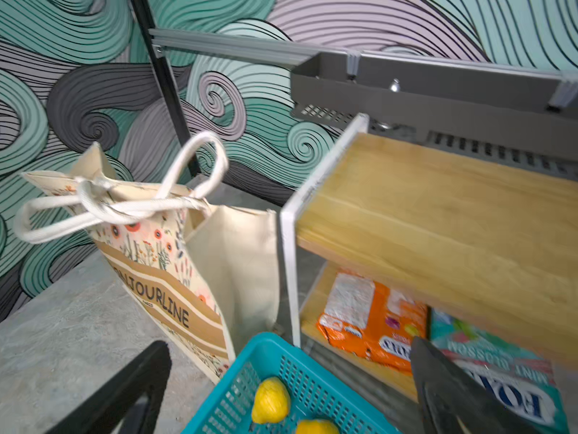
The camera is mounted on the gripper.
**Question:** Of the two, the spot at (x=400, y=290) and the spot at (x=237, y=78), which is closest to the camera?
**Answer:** the spot at (x=400, y=290)

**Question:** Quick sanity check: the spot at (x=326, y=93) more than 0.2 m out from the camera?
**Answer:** yes

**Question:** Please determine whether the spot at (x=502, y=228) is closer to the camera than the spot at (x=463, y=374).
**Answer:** no

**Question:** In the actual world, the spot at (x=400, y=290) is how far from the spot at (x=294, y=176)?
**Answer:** approximately 0.528 m

